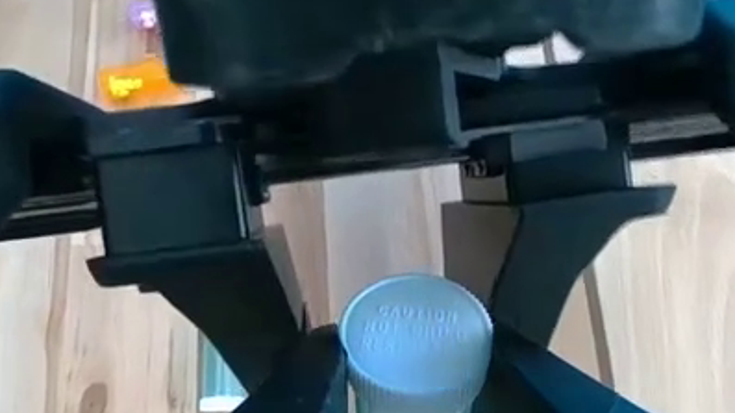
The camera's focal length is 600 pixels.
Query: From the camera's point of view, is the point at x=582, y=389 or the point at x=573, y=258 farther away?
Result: point at x=573, y=258
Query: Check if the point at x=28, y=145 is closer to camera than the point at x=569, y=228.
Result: Yes
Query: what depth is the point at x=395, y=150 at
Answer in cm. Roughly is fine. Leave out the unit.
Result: 10
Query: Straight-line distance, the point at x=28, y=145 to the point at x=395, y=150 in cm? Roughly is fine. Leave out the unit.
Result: 5
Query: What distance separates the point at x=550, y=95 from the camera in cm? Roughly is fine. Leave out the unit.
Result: 11
